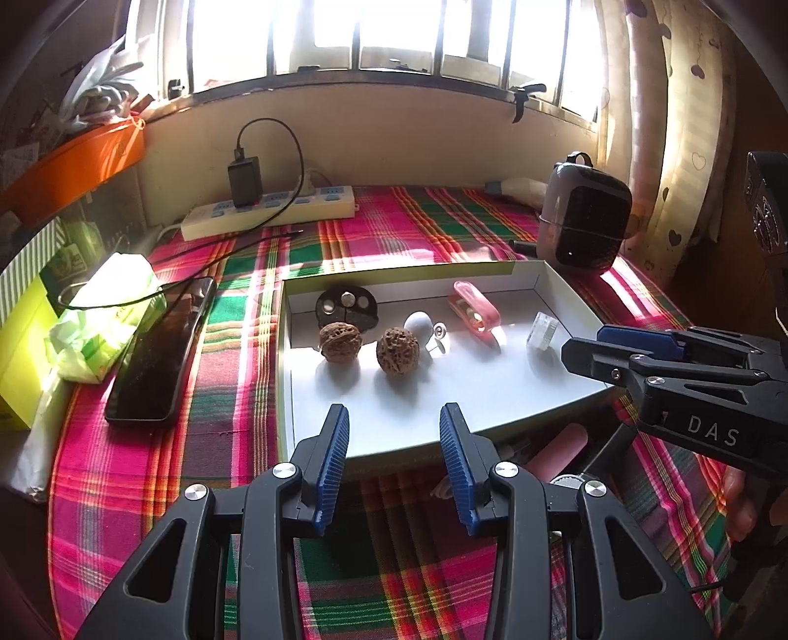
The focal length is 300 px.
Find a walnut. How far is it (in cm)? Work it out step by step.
Pixel: (398, 345)
Endpoints: (397, 328), (397, 373)
Apparent span = 373 - 328 = 45 px
Real span ≈ 2.9 cm
Distance from the camera = focal length × real span / apparent span = 300 × 2.9 / 45 = 19.3 cm
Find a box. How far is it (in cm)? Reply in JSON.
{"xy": [510, 390], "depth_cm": 20.0}
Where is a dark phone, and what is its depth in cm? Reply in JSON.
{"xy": [146, 396], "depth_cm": 16.3}
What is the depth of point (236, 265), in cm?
29.6
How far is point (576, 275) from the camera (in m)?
0.325
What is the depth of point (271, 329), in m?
0.229
